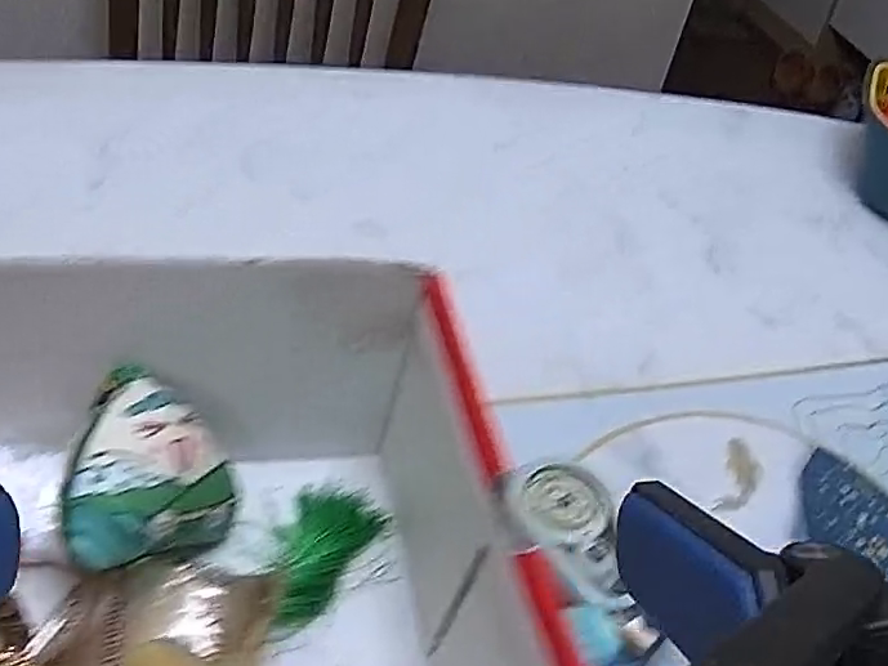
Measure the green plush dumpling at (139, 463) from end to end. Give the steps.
True size: about 6.9 cm
Endpoints: (120, 368), (158, 554)
Apparent size = sqrt((158 - 120)^2 + (554 - 368)^2) = 190 px
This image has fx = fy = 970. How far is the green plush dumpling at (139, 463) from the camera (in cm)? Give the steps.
Distance from the camera = focal length * true size / apparent size = 970 * 6.9 / 190 = 35.2 cm
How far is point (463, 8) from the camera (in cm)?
139.1
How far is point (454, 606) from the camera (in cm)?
31.7
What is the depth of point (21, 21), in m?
1.25
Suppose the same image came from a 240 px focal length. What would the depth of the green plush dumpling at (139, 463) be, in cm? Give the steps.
Distance from the camera = focal length * true size / apparent size = 240 * 6.9 / 190 = 8.7 cm
